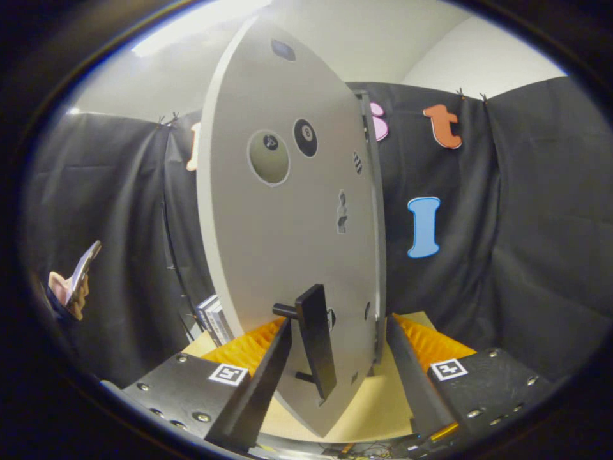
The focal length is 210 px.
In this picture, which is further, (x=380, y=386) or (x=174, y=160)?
(x=174, y=160)

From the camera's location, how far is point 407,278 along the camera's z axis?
85.4 cm

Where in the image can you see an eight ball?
[305,137]

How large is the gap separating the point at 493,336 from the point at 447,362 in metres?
1.14

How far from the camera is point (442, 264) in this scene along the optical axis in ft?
2.58

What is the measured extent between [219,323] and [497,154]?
143.7 cm

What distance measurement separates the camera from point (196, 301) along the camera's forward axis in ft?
3.00

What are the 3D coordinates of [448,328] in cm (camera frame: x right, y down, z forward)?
(76.7, 63.4, 83.8)

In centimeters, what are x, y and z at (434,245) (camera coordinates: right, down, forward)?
(55.3, 7.2, 78.7)

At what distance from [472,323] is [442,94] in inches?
55.02

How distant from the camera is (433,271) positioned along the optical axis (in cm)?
81.2

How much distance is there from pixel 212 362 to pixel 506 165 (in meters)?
1.07

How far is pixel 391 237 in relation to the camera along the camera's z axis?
83.3cm

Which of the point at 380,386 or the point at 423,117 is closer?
the point at 380,386

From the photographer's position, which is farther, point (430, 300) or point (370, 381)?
point (430, 300)

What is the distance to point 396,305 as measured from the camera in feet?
2.95

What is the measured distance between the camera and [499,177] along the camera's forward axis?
605 millimetres

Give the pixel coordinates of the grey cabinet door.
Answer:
(289, 211)

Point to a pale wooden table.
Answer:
(366, 409)

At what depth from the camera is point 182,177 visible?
802 mm
